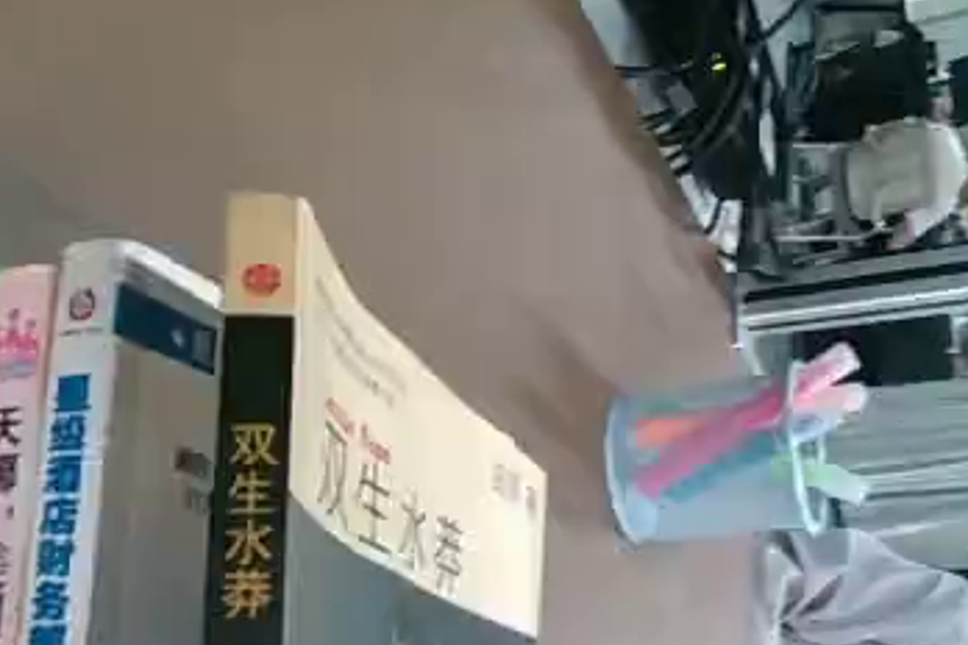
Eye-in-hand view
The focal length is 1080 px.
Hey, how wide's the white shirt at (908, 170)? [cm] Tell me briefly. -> The width of the white shirt at (908, 170) is 51 centimetres.
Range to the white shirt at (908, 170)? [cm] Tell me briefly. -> The white shirt at (908, 170) has a depth from the camera of 478 centimetres.
